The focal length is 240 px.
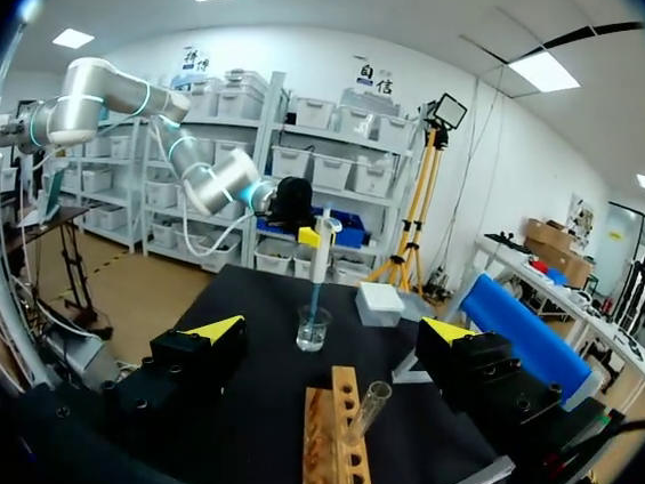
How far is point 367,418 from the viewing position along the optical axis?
0.187 m

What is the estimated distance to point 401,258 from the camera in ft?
5.890

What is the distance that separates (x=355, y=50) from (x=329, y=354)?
2610mm

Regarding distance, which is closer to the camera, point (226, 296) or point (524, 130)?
point (226, 296)

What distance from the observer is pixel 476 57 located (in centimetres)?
148.5

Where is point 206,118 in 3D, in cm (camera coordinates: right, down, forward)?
(-97.2, -100.7, 162.8)

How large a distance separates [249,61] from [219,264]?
2058mm

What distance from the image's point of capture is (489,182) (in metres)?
2.280

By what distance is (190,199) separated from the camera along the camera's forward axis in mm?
484

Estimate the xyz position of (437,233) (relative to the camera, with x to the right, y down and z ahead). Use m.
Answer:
(1.279, -0.091, 2.465)

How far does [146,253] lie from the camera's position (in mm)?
2027

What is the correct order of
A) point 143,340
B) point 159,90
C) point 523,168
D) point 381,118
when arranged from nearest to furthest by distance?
1. point 159,90
2. point 143,340
3. point 381,118
4. point 523,168

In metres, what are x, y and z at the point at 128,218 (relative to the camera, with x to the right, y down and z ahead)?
(-1.995, -0.222, 1.868)

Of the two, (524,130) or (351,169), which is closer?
(351,169)

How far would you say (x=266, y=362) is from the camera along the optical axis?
1.397 feet

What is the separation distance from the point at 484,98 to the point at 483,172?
918 mm

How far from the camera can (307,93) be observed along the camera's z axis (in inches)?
80.01

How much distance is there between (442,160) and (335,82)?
136.5 cm

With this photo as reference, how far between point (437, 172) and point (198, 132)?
254.3 cm

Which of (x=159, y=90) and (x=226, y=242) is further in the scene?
(x=226, y=242)

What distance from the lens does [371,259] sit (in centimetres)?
243.8

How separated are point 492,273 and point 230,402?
3.323 metres

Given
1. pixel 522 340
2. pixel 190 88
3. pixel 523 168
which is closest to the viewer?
pixel 522 340
